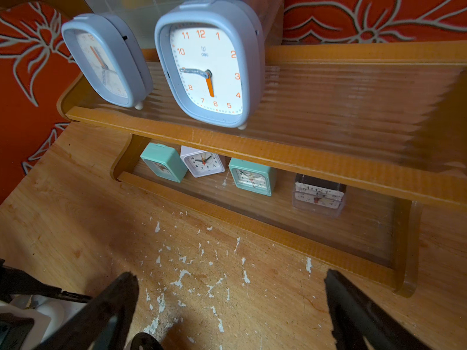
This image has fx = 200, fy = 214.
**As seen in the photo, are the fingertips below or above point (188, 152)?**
below

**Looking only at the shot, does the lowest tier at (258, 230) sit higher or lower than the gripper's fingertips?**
higher

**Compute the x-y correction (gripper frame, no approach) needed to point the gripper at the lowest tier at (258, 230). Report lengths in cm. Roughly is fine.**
right 4, down 11

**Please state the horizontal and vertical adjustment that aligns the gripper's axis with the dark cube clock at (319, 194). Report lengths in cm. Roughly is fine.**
right 11, down 5

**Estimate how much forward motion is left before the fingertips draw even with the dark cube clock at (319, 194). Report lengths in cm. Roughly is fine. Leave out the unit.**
14

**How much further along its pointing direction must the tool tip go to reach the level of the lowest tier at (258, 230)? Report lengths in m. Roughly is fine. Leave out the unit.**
0.16

